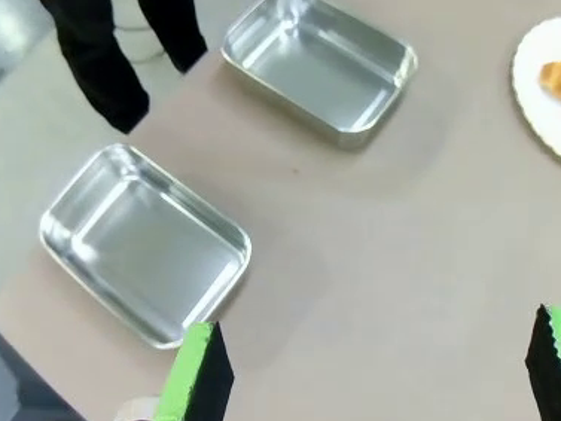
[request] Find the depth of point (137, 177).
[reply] about 0.535 m
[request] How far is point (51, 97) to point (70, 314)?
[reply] about 1.403 m
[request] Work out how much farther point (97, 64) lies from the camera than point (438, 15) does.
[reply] about 0.608 m
